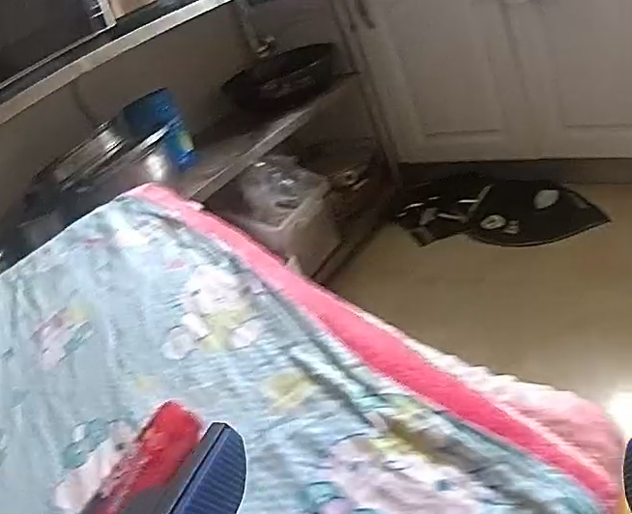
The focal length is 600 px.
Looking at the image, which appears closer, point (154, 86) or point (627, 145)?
point (627, 145)

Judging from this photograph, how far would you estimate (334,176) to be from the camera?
1509 millimetres

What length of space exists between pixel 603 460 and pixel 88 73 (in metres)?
1.469

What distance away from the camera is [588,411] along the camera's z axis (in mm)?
260

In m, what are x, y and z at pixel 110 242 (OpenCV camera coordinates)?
(-0.244, -0.018, 0.671)

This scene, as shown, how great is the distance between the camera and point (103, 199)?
1099 millimetres

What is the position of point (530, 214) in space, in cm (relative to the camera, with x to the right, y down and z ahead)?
(53.3, -10.9, 142.0)

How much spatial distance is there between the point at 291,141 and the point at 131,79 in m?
0.500

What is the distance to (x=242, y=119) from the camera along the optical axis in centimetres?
158.1

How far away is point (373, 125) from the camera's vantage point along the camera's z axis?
65.24 inches

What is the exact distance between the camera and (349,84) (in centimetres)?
155.0

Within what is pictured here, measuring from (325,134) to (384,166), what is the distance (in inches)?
8.31

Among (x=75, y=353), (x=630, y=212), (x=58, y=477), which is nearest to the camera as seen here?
(x=58, y=477)

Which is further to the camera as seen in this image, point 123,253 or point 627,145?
point 627,145

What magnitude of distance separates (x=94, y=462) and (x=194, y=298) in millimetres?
161

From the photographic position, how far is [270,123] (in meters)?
1.442

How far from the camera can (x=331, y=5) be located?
1.501 meters

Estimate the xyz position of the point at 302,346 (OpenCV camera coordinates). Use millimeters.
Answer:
(-9, 56, 376)

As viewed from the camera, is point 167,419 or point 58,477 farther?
point 58,477

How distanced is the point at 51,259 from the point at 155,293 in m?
0.295

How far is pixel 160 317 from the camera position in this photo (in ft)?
1.534

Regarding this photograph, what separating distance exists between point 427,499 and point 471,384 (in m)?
0.080

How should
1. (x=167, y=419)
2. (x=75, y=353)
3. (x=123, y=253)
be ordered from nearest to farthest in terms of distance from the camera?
(x=167, y=419)
(x=75, y=353)
(x=123, y=253)
